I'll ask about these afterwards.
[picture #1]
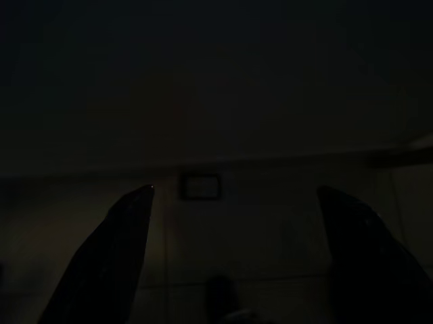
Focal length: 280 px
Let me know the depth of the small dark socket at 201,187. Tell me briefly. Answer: It's roughly 67.6 centimetres from the lens.
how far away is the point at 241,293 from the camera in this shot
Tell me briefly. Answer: That's 62.3 centimetres.
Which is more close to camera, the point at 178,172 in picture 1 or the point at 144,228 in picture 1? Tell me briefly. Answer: The point at 144,228 in picture 1.
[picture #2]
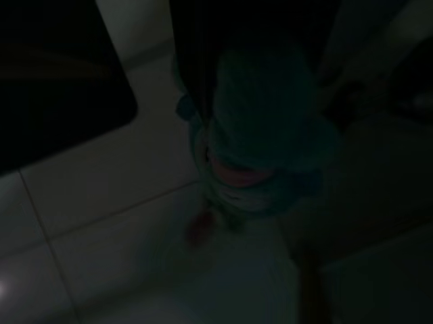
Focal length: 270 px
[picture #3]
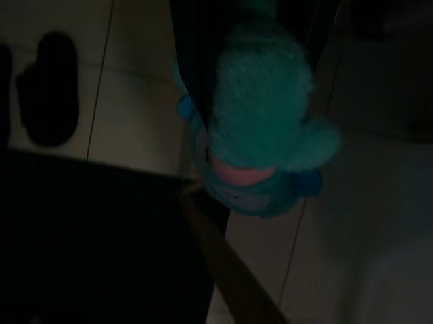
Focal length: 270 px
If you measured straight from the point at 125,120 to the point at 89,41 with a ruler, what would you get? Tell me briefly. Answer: Approximately 16.9 centimetres.
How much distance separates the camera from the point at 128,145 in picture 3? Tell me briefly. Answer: The point at 128,145 in picture 3 sits about 58.4 centimetres away.
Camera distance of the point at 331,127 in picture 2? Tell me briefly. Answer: Somewhere near 6.8 centimetres.
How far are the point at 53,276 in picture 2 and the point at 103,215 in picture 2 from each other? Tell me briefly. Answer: Straight line: 20.7 centimetres.
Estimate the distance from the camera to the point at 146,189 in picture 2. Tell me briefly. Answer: Roughly 66.8 centimetres.
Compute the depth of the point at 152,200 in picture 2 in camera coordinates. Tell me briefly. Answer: I'd say 66.5 centimetres.
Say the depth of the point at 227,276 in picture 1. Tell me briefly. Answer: Looks like 63.0 centimetres.
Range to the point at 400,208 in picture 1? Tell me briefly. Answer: Approximately 67.9 centimetres.
